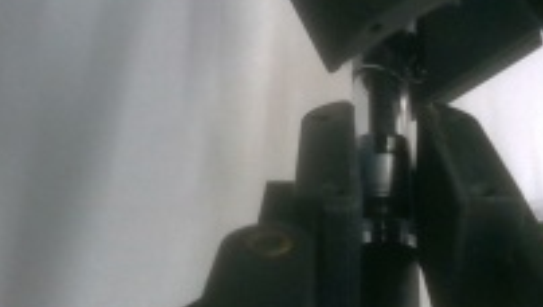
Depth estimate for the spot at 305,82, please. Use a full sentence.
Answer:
In camera coordinates, the spot at 305,82 has a depth of 20.1 centimeters.
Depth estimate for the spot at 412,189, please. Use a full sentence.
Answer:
In camera coordinates, the spot at 412,189 has a depth of 8.8 centimeters.
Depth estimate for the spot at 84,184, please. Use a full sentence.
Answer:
In camera coordinates, the spot at 84,184 has a depth of 13.8 centimeters.
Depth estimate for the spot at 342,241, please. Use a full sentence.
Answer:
In camera coordinates, the spot at 342,241 has a depth of 7.1 centimeters.
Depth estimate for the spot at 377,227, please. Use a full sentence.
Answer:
In camera coordinates, the spot at 377,227 has a depth of 8.5 centimeters.
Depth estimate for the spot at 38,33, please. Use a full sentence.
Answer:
In camera coordinates, the spot at 38,33 has a depth of 13.5 centimeters.
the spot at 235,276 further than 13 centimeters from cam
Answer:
No.
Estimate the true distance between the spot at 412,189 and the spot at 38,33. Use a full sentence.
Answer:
In the real scene, the spot at 412,189 and the spot at 38,33 are separated by 9.3 centimeters, point to point.
